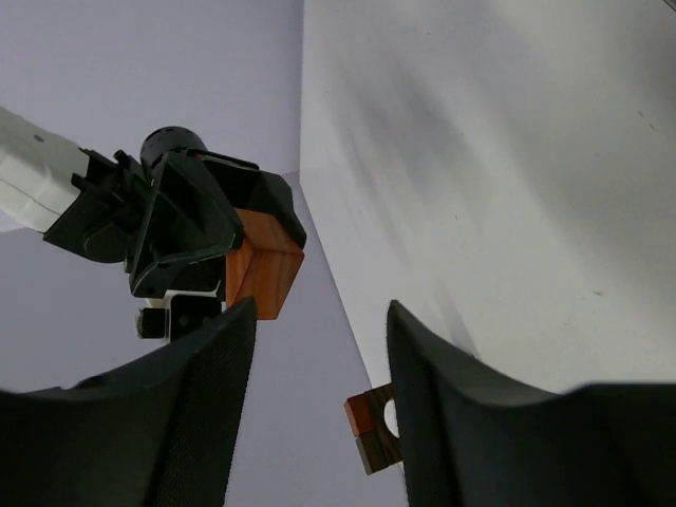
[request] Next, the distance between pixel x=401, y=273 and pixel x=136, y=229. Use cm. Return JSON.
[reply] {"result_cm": 29.1}
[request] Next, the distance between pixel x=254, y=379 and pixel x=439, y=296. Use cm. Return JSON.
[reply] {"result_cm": 45.9}
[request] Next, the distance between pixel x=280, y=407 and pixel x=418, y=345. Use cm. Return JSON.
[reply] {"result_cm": 68.9}
